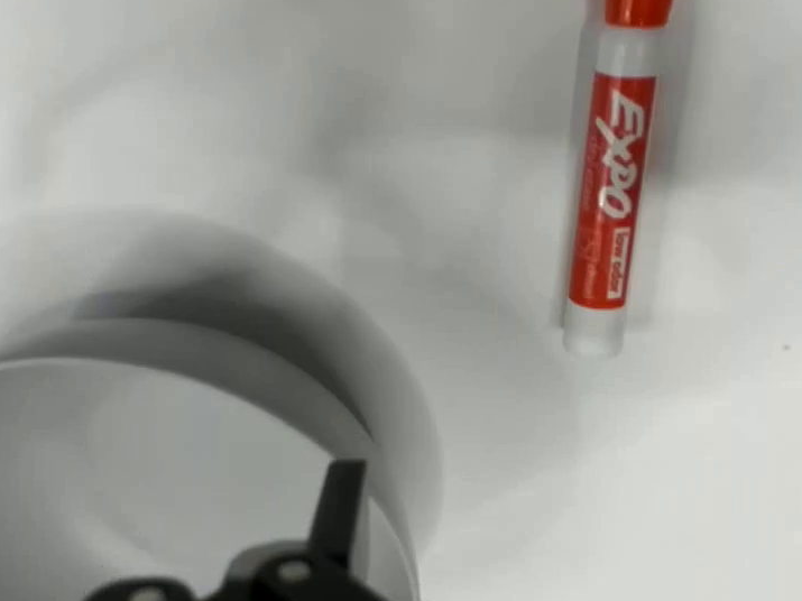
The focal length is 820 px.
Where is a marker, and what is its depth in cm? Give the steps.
Pixel: (623, 142)
Opposite edges: (582, 167), (643, 176)
Size in pixels = √((643 − 582)² + (176 − 167)²) = 62 px
True size ≈ 1.7 cm
Depth = focal length × true size / size in pixels = 820 × 1.7 / 62 = 22.5 cm
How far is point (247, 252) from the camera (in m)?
0.26
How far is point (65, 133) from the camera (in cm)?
23.7
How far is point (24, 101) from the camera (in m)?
0.23
